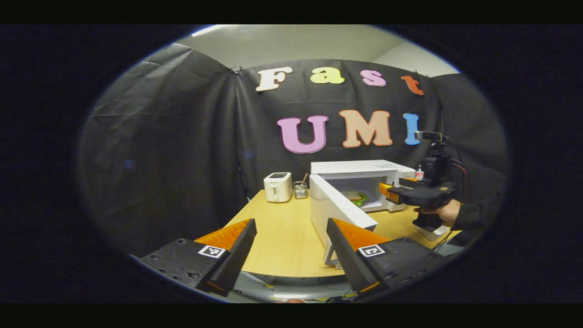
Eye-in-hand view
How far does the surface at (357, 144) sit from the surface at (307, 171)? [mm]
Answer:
381 mm
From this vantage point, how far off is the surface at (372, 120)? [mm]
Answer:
806 mm
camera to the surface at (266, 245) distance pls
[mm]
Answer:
421 mm
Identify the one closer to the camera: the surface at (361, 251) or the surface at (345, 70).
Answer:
the surface at (361, 251)
